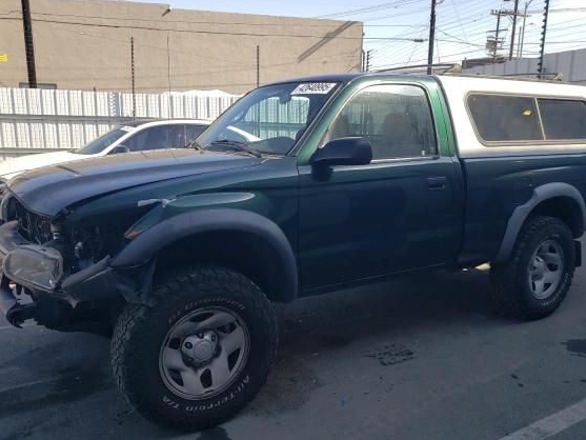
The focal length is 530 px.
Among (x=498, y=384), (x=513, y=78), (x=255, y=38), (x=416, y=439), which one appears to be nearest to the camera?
(x=416, y=439)

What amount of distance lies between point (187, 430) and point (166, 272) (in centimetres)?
89

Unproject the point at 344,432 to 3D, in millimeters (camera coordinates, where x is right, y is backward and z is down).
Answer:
(292, -2976, 1198)

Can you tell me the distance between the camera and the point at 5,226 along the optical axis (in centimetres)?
350

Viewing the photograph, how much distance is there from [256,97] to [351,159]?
1.44 m

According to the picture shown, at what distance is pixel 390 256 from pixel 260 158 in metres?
1.15

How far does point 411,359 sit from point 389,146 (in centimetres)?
157

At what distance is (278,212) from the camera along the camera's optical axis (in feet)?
10.3

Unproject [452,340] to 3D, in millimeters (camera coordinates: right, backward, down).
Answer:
(1287, -4217, 969)

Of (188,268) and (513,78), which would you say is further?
(513,78)

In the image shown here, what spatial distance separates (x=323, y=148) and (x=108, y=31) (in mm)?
29096

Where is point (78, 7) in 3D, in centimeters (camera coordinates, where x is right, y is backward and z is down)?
(-1140, -2805, -1127)

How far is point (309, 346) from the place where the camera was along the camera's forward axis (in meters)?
4.13

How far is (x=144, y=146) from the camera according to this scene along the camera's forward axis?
7.82 m

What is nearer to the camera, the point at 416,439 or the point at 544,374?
the point at 416,439

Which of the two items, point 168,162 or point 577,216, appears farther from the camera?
point 577,216

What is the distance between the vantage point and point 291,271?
3.20 m

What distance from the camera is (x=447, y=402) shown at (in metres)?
3.28

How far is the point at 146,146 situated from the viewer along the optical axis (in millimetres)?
7830

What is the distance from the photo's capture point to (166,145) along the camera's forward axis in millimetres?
8021

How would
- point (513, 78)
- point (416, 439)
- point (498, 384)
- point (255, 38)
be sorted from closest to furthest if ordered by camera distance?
point (416, 439) → point (498, 384) → point (513, 78) → point (255, 38)

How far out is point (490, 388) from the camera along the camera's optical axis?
3435 millimetres

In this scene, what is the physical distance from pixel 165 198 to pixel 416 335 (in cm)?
251
